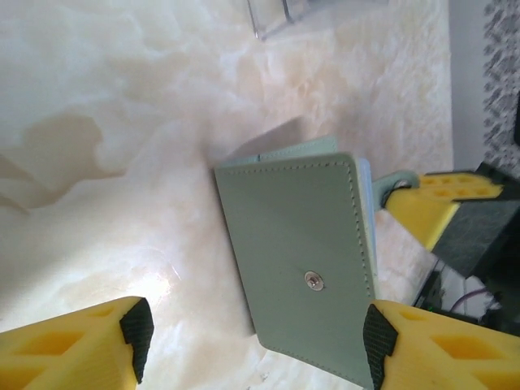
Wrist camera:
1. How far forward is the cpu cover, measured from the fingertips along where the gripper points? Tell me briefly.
I don't see any cpu cover in this image.
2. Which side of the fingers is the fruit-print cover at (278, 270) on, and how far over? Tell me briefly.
I don't see the fruit-print cover anywhere in the frame.
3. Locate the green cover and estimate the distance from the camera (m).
(301, 260), 0.139 m
